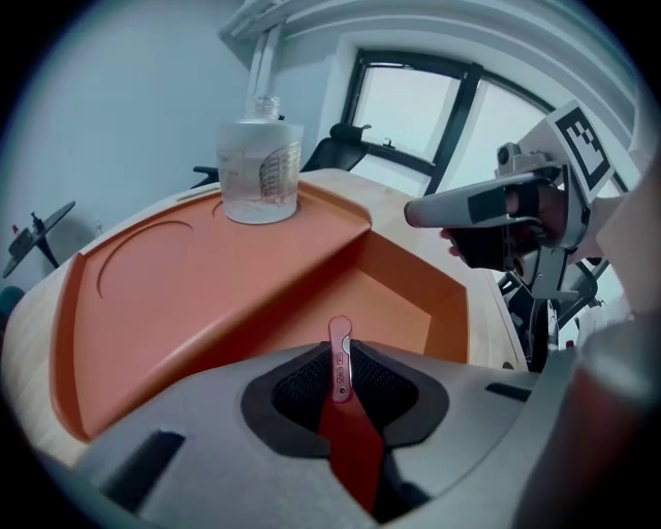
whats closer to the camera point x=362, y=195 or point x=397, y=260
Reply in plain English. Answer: Point x=362, y=195 and point x=397, y=260 differ in depth, and the closer of them is point x=397, y=260.
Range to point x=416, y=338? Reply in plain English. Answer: The distance between the lens and point x=416, y=338 is 13.9 cm.
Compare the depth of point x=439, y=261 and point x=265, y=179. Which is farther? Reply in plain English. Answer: Seen from the camera, of point x=439, y=261 and point x=265, y=179 the further one is point x=439, y=261.
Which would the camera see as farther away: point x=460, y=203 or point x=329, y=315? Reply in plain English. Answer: Of point x=460, y=203 and point x=329, y=315, the more remote from the camera is point x=329, y=315.
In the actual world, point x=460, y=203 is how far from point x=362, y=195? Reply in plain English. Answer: The Euclidean distance from point x=460, y=203 to point x=362, y=195 measures 42.1 cm.
